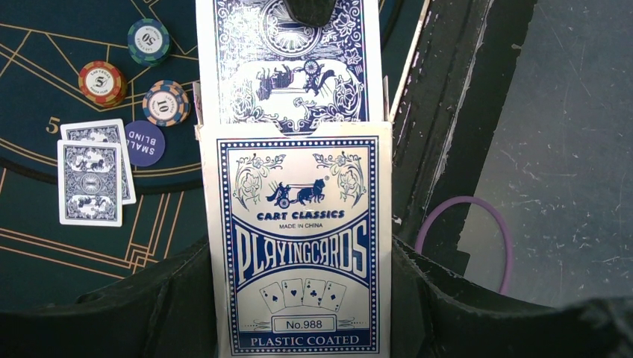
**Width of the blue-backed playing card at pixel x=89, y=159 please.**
approx. 6.3 cm

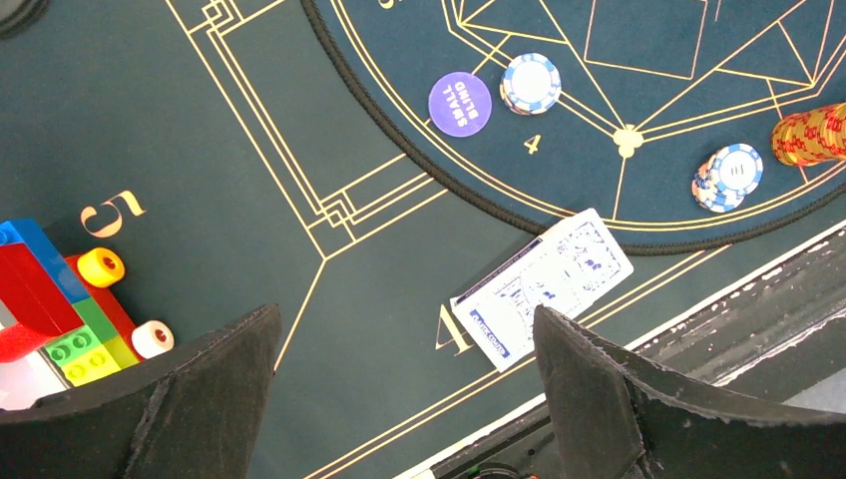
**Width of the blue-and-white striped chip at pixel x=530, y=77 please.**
approx. 4.3 cm

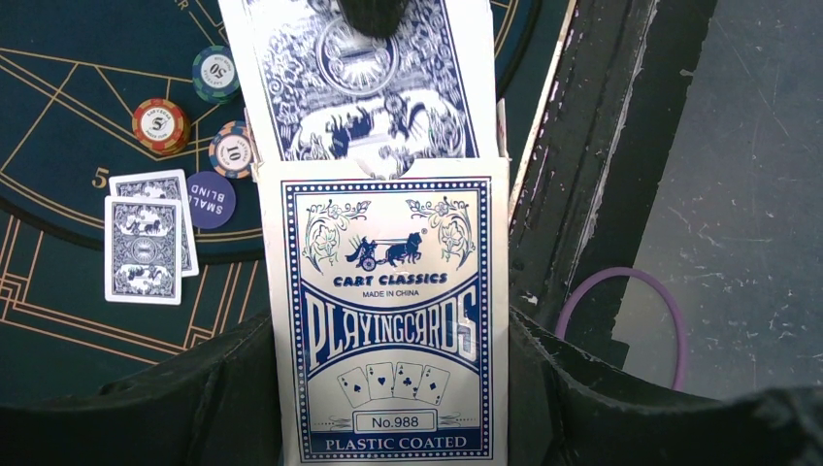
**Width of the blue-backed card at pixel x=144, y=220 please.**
approx. 6.4 cm

